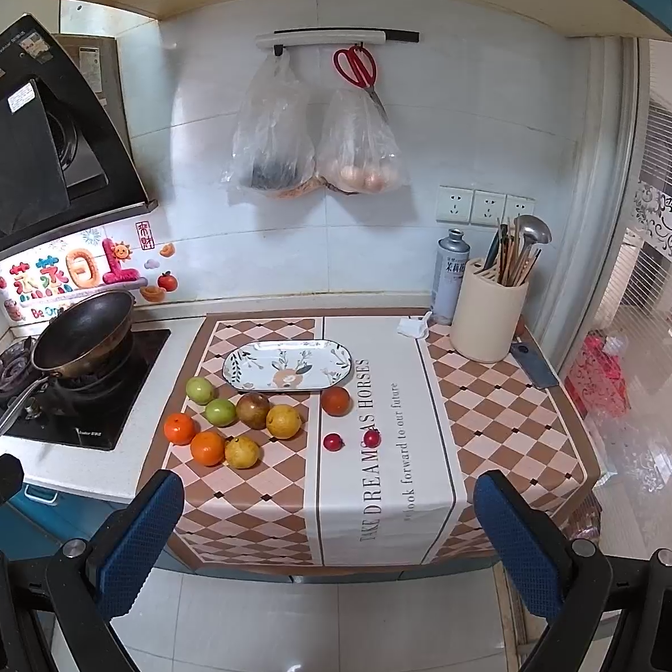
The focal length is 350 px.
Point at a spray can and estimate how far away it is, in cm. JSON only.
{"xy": [451, 249], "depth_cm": 72.9}
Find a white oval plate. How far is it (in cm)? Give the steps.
Pixel: (266, 364)
Edges: (223, 367), (351, 364)
Apparent size = sqrt((351 - 223)^2 + (367 - 364)^2) = 128 px
True size ≈ 27.7 cm
Depth = focal length * true size / apparent size = 350 * 27.7 / 128 = 75.7 cm
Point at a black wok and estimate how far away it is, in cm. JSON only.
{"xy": [87, 331], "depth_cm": 76.7}
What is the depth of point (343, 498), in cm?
53.1
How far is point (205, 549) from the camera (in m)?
0.64
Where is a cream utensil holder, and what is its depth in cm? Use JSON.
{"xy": [489, 308], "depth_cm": 66.1}
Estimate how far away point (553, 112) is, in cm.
51.5
